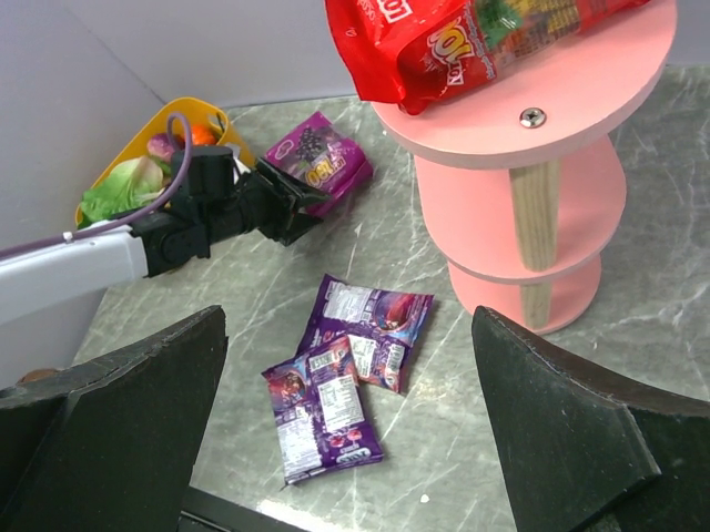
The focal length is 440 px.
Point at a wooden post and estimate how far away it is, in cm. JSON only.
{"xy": [534, 183], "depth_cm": 26.1}
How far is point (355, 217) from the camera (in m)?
0.70
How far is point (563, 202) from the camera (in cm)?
38.2
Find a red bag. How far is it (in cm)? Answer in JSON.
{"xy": [413, 54], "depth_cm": 22.8}
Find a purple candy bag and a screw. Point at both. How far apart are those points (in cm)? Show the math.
Purple candy bag: pixel (326, 435), depth ≈ 53.7 cm
Screw: pixel (534, 116), depth ≈ 23.2 cm
Difference in the image plane ≈ 32.1 cm
Depth difference = 53.7 - 23.2 = 30.5 cm
Total distance = √(difference in the image plane² + depth difference²) = √(32.1² + 30.5²) = 44.3 cm
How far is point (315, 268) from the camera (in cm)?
68.9
